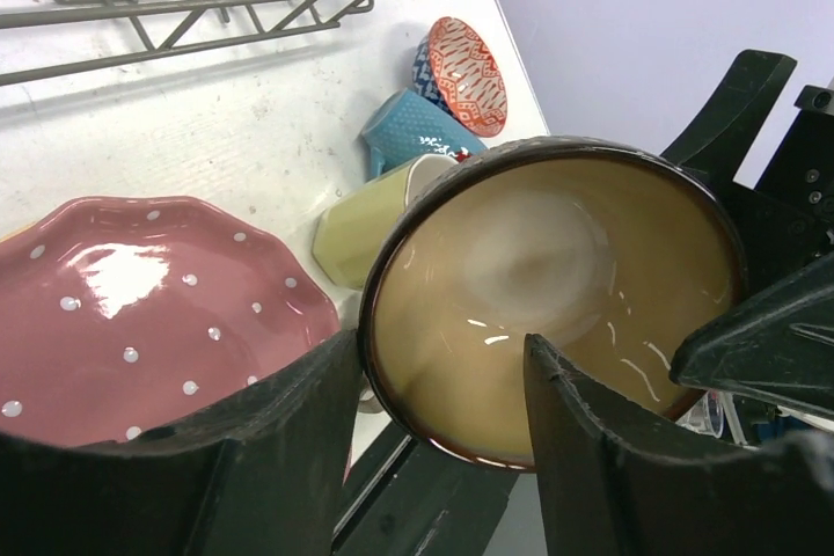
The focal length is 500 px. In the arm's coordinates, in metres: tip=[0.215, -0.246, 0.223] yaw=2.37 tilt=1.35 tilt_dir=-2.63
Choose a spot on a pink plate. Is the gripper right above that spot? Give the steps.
Pink plate: at (146, 304)
Going straight down, the gripper lands at: (420, 344)
Gap right in the picture ≈ -0.028 m
Gap up in the picture ≈ 0.034 m
Picture right, in the arm's axes = (cos(yaw), sin(yaw)) = (cos(2.37), sin(2.37)) = (-0.717, 0.697)
Picture up, in the arm's axes = (-sin(yaw), cos(yaw)) = (-0.697, -0.717)
Move = gap right × picture right + gap up × picture up = -0.028 × (-0.717, 0.697) + 0.034 × (-0.697, -0.717) = (-0.004, -0.044) m
Goal = tip + move = (0.215, -0.246) + (-0.004, -0.044) = (0.211, -0.290) m
Distance to move = √((-0.004)² + (-0.044)²) = 0.044 m
Lined up (within 0.02 m)? 0.044 ≥ 0.02, so no
